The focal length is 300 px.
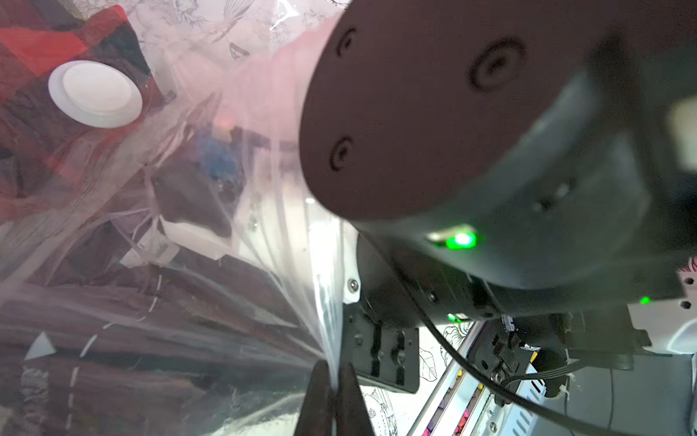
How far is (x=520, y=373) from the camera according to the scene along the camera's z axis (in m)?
0.391

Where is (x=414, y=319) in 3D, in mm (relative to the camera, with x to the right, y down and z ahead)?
(31, 45, 144)

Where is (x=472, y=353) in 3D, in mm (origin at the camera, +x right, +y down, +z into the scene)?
(151, 154, 375)

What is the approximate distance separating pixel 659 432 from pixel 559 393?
20.4 centimetres

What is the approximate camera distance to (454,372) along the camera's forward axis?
36.2 centimetres

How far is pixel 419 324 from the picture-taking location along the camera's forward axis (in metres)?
0.145

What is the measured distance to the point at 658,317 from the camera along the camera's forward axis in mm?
269

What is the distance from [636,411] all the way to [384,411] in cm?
42.0

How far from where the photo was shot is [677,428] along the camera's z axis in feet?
1.591

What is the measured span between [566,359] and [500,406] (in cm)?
12.2

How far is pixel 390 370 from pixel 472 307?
52mm

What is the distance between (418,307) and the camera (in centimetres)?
13.5

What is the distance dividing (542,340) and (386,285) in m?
0.335

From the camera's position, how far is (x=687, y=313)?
0.835ft

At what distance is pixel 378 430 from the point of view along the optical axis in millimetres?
308

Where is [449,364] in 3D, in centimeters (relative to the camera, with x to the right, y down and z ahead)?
(12.0, 16.3, 36.3)

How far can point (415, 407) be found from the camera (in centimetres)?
33.1
